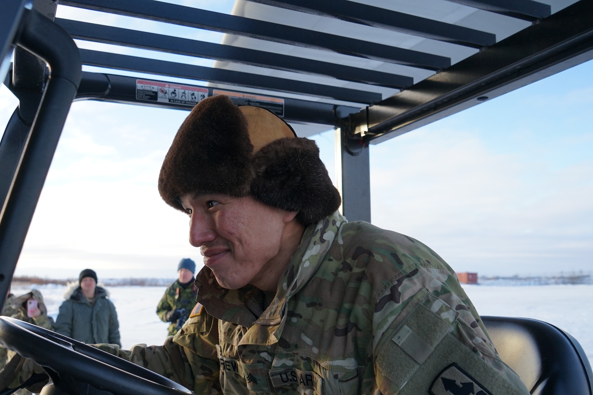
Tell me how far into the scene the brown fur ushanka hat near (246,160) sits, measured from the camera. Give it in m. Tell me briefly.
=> Looks like 1.37 metres.
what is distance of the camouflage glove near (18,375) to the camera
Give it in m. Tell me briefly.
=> Close to 1.41 metres.
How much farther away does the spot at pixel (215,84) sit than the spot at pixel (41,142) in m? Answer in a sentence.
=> The spot at pixel (215,84) is farther by 0.74 metres.
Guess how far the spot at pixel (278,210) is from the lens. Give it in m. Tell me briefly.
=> Looks like 1.41 metres.
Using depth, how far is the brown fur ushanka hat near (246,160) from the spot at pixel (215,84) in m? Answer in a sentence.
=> They're about 0.39 metres apart.
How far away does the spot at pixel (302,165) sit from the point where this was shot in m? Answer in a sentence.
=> That's 1.41 metres.
